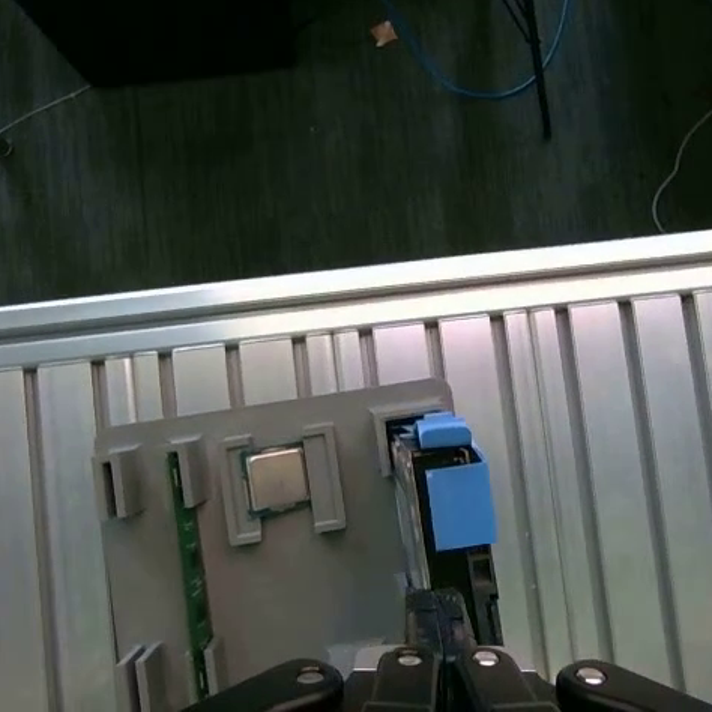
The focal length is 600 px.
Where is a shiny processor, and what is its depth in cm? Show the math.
Location: (275, 476)
Opposite edges: (272, 448), (281, 509)
Size in pixels = √((281 - 272)² + (509 - 448)²) = 62 px
True size ≈ 3.4 cm
Distance = focal length × true size / size in pixels = 600 × 3.4 / 62 = 32.9 cm
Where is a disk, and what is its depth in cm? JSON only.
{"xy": [451, 494], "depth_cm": 19.1}
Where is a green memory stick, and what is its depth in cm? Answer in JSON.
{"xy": [187, 547], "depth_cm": 31.3}
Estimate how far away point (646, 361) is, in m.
0.357
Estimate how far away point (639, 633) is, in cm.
34.5
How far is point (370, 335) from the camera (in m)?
0.356
